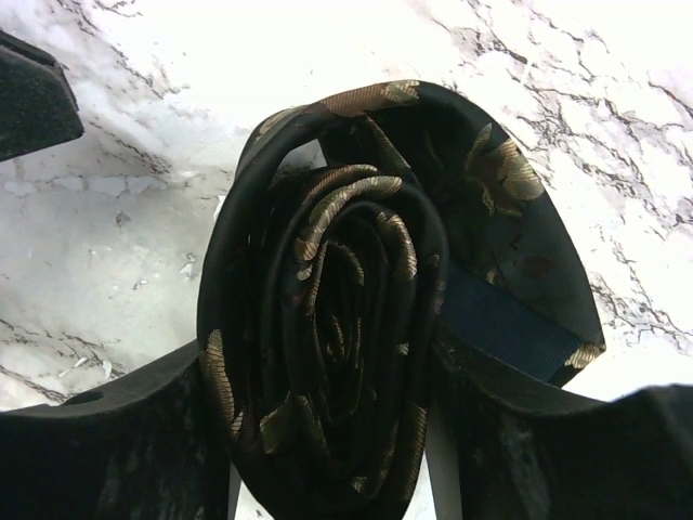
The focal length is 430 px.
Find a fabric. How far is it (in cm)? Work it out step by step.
Location: (332, 260)
Edge pixels: (207, 381), (553, 208)
Size in the image = sqrt((553 - 207)^2 + (381 - 208)^2) = 387 px
True size: about 9.4 cm
Depth = focal length * true size / size in the image = 430 * 9.4 / 387 = 10.4 cm
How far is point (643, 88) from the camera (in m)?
0.18
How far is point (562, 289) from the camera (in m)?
0.11
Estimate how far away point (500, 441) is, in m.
0.06
